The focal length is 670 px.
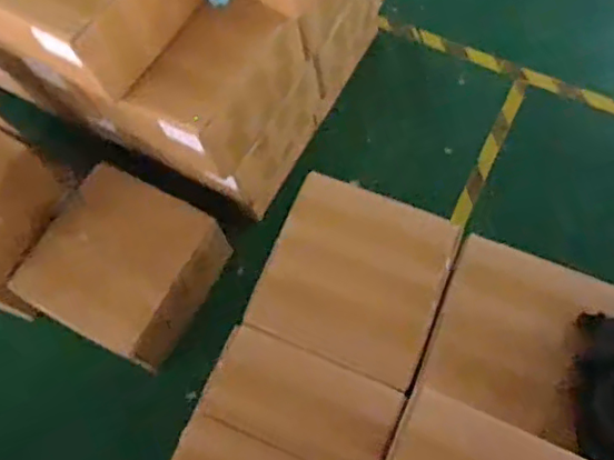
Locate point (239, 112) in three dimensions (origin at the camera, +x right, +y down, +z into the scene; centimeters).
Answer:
(-11.9, -21.0, 116.8)

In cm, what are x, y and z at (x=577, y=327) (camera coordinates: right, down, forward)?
(46.0, 16.2, 114.1)

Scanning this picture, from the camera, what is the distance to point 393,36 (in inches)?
67.46

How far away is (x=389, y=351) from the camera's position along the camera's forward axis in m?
1.228

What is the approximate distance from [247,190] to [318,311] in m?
0.311

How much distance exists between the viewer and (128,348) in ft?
4.417

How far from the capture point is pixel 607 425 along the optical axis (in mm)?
1068

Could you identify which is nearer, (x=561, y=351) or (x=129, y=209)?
(x=561, y=351)

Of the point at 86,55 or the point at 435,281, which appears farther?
the point at 435,281

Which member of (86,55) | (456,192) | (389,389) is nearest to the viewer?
(86,55)

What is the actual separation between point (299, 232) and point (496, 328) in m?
0.384

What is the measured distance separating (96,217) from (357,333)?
60.1 cm

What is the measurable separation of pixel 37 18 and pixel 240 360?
642mm

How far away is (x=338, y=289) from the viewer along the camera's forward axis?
4.062ft

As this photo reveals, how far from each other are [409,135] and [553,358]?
725mm

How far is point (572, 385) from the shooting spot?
1.098 metres

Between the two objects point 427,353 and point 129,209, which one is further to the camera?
point 129,209

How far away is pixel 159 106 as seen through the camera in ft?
4.081

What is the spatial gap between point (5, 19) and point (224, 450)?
78.7cm

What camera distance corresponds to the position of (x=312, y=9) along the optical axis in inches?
49.20

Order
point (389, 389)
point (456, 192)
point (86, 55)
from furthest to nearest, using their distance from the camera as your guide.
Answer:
point (456, 192), point (389, 389), point (86, 55)

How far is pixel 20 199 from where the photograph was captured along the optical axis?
136.0 centimetres

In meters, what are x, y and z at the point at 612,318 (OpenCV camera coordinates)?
(0.519, 0.147, 1.137)
